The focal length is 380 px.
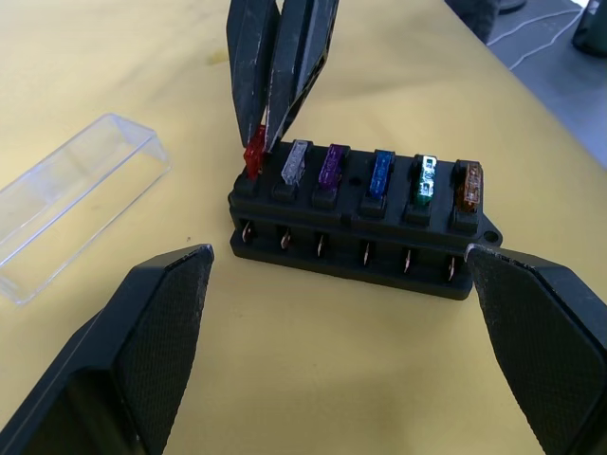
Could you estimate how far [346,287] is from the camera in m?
0.151

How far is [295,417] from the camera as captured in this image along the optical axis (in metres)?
0.119

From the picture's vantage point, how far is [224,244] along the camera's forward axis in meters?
0.168

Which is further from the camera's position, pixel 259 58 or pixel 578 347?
pixel 259 58

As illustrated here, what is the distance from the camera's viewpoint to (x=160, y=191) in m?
0.183

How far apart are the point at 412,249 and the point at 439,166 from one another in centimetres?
3.5

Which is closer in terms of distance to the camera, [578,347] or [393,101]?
[578,347]

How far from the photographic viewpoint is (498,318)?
8.6 cm

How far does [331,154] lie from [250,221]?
0.137 feet

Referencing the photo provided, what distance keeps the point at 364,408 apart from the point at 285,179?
0.272 ft

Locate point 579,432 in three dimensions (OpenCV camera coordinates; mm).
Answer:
(46, 34, 62)

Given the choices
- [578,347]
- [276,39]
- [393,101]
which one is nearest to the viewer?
[578,347]

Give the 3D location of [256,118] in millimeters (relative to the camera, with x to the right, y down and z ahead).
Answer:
(-17, -40, 138)

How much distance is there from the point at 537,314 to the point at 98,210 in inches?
7.08

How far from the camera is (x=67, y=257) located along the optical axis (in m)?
0.162

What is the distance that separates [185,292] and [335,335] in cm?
7.2

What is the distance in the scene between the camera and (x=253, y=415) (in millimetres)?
118

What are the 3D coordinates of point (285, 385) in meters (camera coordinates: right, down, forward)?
(-0.006, 0.053, 0.125)

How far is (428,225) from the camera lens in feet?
0.424

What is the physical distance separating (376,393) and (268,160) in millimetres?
94

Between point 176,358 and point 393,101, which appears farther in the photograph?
point 393,101

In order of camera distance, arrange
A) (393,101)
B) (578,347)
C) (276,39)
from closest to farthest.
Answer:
(578,347), (276,39), (393,101)

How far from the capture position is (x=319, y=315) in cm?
14.4
